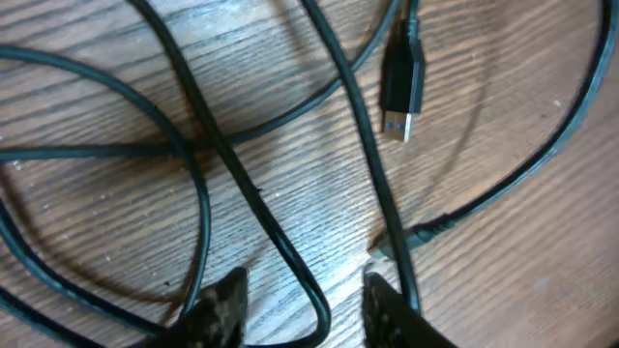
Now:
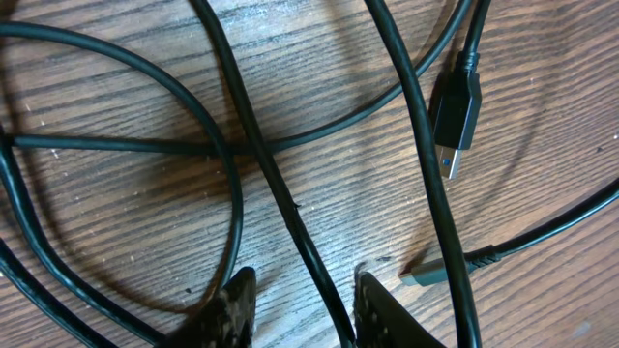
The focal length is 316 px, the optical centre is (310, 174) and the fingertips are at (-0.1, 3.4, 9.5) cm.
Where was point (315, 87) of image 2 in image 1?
[267, 79]
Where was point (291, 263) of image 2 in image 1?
[263, 248]
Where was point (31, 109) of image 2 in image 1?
out of view
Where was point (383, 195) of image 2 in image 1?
[344, 177]
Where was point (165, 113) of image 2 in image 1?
[123, 117]
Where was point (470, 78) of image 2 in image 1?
[413, 45]
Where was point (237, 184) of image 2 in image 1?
[201, 180]
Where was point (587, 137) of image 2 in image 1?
[530, 105]
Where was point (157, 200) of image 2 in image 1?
[125, 201]
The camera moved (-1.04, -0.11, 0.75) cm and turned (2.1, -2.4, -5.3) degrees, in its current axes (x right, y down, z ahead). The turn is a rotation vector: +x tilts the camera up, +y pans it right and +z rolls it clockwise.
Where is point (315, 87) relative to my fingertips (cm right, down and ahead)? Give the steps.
In image 1: (267, 79)
Lens distortion: small
With the camera's turn undone = (267, 79) rotated by (-2.1, 2.4, 5.3) degrees = (289, 89)
Parallax in x = 289 - 315 = -26 px
Pixels from centre = 289 - 310 = -21 px
Depth = (focal length * move right - pixels from centre * move ahead) / parallax = (316 * (-1.04) - (-21) * 0.75) / (-26) = (-328.64 - (-15.75)) / (-26) = -312.89 / (-26) = 12.0 cm
Right of the camera = (x - centre x) * depth / focal length = (315 - 310) * 12.0 / 316 = 0.2 cm
Down from the camera = (y - centre y) * depth / focal length = (87 - 174) * 12.0 / 316 = -3.3 cm
Offset = (right, down, depth) - fingertips = (0.2, -3.3, 12.0) - (-0.1, 3.4, 9.5) = (0.3, -6.7, 2.5) cm
If I closed now, would that point be between the fingertips? no
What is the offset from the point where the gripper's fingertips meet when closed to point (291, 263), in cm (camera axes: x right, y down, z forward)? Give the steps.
In image 1: (263, 248)
Lens distortion: small
With the camera's turn undone = (263, 248) rotated by (-2.1, 2.4, 5.3) degrees = (269, 256)
Parallax in x = 269 - 291 = -22 px
Pixels from centre = 269 - 310 = -41 px
Depth = (focal length * move right - pixels from centre * move ahead) / parallax = (316 * (-1.04) - (-41) * 0.75) / (-22) = (-328.64 - (-30.75)) / (-22) = -297.89 / (-22) = 13.5 cm
Right of the camera = (x - centre x) * depth / focal length = (291 - 310) * 13.5 / 316 = -0.8 cm
Down from the camera = (y - centre y) * depth / focal length = (263 - 174) * 13.5 / 316 = 3.8 cm
Offset = (right, down, depth) - fingertips = (-0.8, 3.8, 13.5) - (-0.1, 3.4, 9.5) = (-0.7, 0.4, 4.0) cm
If I closed now, would that point be between the fingertips? no
